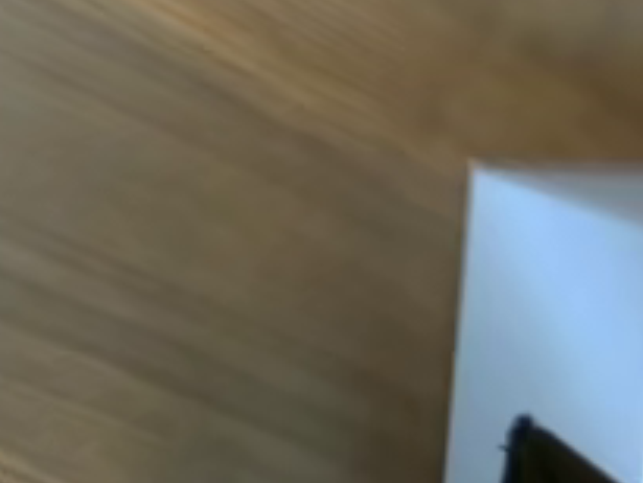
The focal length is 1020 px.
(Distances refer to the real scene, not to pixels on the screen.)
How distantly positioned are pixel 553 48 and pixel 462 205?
5.4 cm

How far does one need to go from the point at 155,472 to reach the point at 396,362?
7.7 cm

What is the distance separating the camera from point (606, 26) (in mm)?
310

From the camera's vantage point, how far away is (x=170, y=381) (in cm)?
29.2

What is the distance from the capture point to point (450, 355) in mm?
317

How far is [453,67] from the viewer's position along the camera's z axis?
0.30 metres

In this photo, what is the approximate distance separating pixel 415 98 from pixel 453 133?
0.052 ft

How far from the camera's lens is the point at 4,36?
0.26 metres

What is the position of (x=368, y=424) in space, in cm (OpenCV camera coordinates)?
(1.3, 5.3, 31.3)

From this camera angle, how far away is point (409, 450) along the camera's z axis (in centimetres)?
31.9

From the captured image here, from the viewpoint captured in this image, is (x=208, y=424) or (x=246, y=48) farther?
(x=208, y=424)

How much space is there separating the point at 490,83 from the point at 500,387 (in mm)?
86

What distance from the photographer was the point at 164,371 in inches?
11.43

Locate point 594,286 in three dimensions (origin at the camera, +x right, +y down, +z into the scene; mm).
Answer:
(64, 10, 253)

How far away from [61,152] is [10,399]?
0.229 feet

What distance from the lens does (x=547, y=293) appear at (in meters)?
0.27

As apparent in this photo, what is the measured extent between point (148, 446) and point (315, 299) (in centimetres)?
6.3

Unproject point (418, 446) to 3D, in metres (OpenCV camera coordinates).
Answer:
(0.028, 0.061, 0.320)

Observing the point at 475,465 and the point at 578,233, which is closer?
the point at 578,233

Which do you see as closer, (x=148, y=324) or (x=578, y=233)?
(x=578, y=233)

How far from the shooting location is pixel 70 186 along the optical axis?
27.1cm
